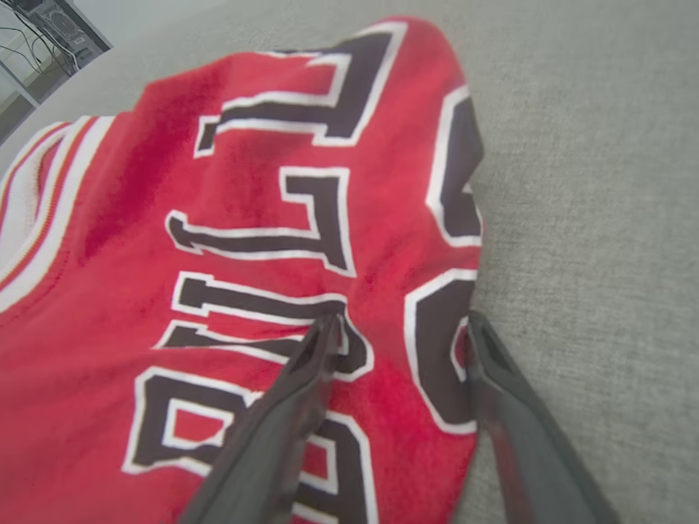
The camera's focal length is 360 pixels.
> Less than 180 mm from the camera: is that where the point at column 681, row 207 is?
Yes.
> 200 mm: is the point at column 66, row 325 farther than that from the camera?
No.
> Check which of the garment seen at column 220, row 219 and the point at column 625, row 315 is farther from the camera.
That would be the garment seen at column 220, row 219.
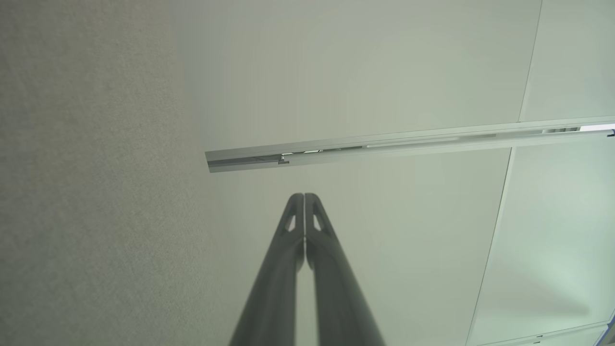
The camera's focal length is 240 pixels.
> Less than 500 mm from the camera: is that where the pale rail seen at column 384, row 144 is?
No.
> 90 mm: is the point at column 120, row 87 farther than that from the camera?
Yes.
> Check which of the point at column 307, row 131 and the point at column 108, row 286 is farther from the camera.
That would be the point at column 307, row 131.
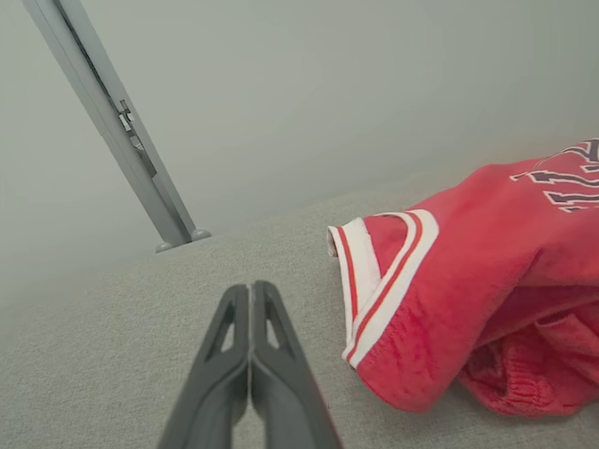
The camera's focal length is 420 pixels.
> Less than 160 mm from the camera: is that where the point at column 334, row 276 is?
No.
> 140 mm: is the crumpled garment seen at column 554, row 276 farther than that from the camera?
Yes.
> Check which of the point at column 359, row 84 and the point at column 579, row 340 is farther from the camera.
That would be the point at column 359, row 84.
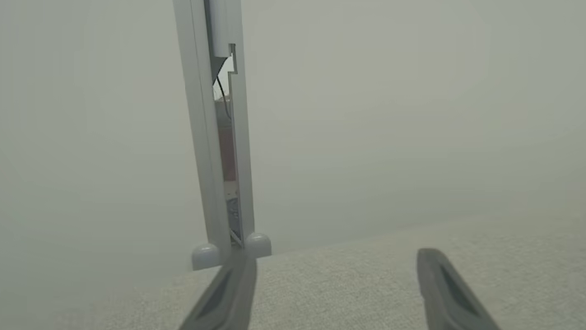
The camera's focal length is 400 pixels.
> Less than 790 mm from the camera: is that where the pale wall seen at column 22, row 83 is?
Yes.
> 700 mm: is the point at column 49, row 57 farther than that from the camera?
No.
